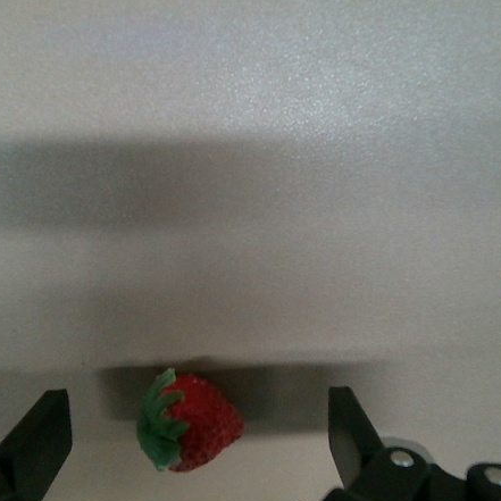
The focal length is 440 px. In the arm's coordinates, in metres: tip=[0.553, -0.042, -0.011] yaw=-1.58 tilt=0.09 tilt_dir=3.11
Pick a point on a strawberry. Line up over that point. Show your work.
Strawberry: pixel (189, 422)
Where the gripper would land: (200, 395)
Offset right in the picture: about -0.002 m
Offset up in the picture: about 0.004 m
Picture right, in the arm's axes = (cos(yaw), sin(yaw)) = (cos(-1.58), sin(-1.58)) = (-0.009, -1.000)
Picture up, in the arm's axes = (-sin(yaw), cos(yaw)) = (1.000, -0.009)
Move = offset right * picture right + offset up * picture up = -0.002 * (-0.009, -1.000) + 0.004 * (1.000, -0.009) = (0.004, 0.002) m
Target = tip + move = (0.553, -0.042) + (0.004, 0.002) = (0.557, -0.040) m
Distance to move = sqrt(0.004^2 + 0.002^2) = 0.004 m
Lined up before moving (within 0.02 m)? 0.004 < 0.02, so yes
